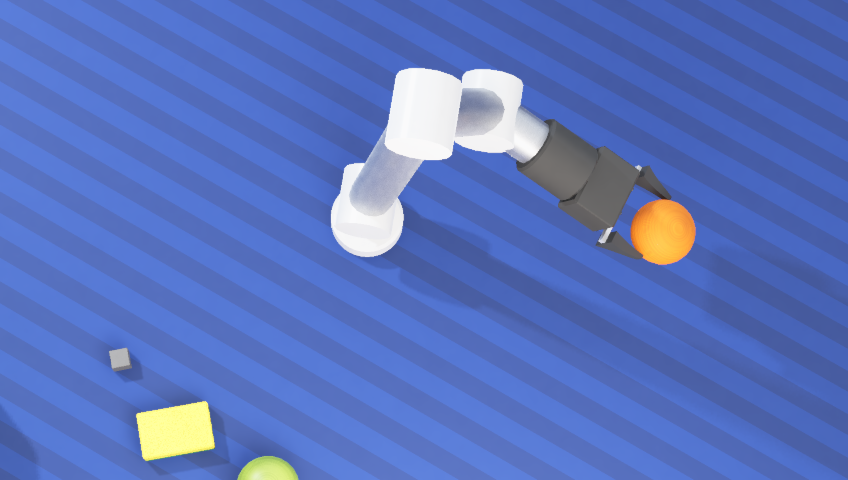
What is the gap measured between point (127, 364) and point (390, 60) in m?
0.54

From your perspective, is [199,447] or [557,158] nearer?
[557,158]

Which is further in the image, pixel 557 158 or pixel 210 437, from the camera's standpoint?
pixel 210 437

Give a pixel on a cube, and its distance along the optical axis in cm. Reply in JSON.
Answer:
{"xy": [120, 359], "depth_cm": 242.5}

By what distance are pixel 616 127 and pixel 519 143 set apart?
14.06 inches

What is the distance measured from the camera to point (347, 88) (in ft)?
8.37

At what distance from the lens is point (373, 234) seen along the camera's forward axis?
2402 mm

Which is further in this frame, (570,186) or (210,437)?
(210,437)

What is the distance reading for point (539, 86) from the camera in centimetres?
256.0

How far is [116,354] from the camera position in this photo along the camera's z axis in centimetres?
242.6

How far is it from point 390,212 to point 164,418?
0.39 m

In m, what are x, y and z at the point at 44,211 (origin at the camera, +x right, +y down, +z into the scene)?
(-0.497, -0.037, 2.492)

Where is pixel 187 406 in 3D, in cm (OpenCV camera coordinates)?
(-29.9, 21.1, 240.9)

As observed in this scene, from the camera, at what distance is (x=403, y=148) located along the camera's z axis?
2027 millimetres

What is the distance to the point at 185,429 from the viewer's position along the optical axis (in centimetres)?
240.2

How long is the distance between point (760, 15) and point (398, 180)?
2.223 ft

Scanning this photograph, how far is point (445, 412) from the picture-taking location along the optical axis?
2.45 metres

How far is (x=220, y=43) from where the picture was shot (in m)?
2.56
